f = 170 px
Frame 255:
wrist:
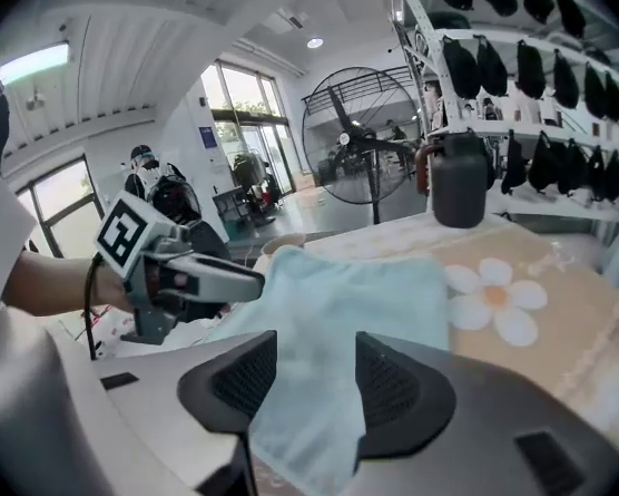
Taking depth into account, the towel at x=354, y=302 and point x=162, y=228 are 0.272 meters apart.
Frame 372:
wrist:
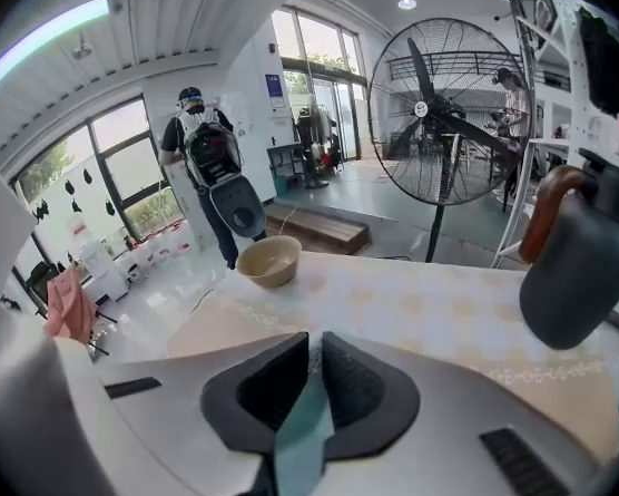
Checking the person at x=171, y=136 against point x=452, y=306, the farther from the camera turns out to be the person at x=171, y=136.
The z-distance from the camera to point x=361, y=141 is 4.342 meters.
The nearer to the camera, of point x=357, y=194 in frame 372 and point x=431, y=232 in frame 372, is point x=431, y=232 in frame 372.
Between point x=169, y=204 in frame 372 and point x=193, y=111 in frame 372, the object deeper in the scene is point x=169, y=204 in frame 372.
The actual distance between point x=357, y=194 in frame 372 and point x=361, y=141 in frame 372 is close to 3.415 meters.
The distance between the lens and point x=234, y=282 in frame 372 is 0.318 meters.
